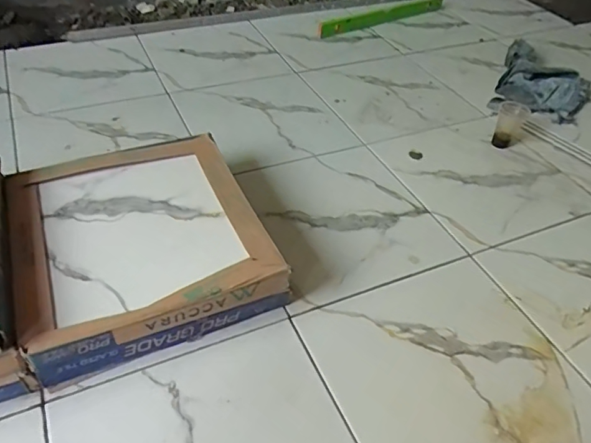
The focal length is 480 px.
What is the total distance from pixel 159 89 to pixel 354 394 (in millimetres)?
979

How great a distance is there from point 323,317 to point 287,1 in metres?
1.642

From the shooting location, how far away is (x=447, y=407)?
75.0 centimetres

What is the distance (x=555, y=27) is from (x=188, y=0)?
1478 millimetres

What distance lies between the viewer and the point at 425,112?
1.363 meters

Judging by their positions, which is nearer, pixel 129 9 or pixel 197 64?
pixel 197 64

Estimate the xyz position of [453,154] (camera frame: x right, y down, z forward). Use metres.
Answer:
(0.399, -0.169, 1.236)

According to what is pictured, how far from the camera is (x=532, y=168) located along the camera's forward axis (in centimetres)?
122.6

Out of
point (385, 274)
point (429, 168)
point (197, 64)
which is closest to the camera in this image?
point (385, 274)

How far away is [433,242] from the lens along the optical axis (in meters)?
0.995

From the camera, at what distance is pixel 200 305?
2.383 feet

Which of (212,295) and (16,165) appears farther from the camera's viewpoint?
(16,165)

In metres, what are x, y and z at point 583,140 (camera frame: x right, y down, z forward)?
(0.756, -0.212, 1.300)

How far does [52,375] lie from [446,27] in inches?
71.58

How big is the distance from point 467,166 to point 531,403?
0.611m

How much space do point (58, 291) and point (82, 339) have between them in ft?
0.290

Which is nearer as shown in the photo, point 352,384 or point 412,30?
point 352,384

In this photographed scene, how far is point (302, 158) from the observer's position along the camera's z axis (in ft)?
3.822

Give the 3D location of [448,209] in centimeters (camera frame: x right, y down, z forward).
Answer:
(33.7, -2.5, 107.7)

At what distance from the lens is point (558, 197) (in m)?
1.150

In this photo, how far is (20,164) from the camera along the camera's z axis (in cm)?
102.9

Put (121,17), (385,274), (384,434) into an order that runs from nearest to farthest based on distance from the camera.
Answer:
1. (384,434)
2. (385,274)
3. (121,17)

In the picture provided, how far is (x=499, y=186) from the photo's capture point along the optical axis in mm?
1171
